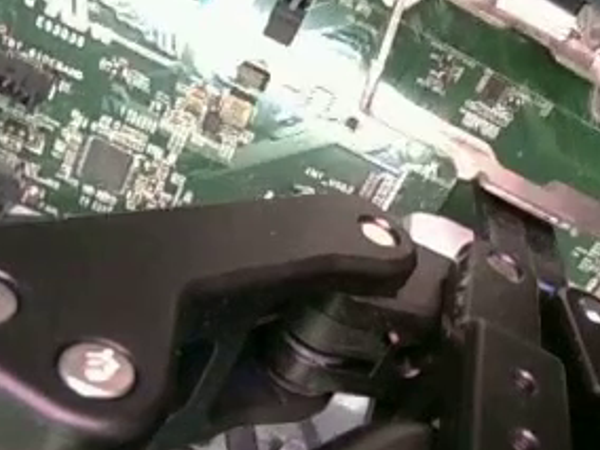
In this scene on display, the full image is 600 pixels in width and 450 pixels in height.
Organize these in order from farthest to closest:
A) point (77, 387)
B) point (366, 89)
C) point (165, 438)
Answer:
point (366, 89) → point (165, 438) → point (77, 387)

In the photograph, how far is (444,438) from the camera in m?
0.085

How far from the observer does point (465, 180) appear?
16.0 centimetres

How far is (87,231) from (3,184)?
148 millimetres

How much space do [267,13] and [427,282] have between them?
0.080 metres

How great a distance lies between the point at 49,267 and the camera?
0.084m

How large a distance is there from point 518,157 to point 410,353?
0.327ft

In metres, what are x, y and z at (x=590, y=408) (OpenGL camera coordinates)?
(0.038, -0.024, -0.105)

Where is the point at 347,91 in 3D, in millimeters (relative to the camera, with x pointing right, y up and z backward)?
(12, 32, -201)

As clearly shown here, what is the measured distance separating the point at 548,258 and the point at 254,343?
0.057 m

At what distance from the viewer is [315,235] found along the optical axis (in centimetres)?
11.0

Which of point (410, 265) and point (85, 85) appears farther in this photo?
point (85, 85)

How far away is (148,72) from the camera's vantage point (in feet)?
0.681

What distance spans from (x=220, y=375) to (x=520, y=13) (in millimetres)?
115

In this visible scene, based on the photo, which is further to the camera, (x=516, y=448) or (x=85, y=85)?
(x=85, y=85)

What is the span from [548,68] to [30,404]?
153 mm

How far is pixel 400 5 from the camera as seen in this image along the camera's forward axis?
187mm

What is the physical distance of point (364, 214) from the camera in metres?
0.119

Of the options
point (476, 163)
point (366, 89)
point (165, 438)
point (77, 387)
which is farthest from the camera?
point (366, 89)

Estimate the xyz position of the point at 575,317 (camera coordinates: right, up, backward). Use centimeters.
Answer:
(4.2, -1.4, -12.2)

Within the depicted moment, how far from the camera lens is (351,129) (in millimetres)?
206

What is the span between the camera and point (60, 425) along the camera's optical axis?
0.227 feet

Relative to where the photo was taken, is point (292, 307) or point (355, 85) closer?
point (292, 307)
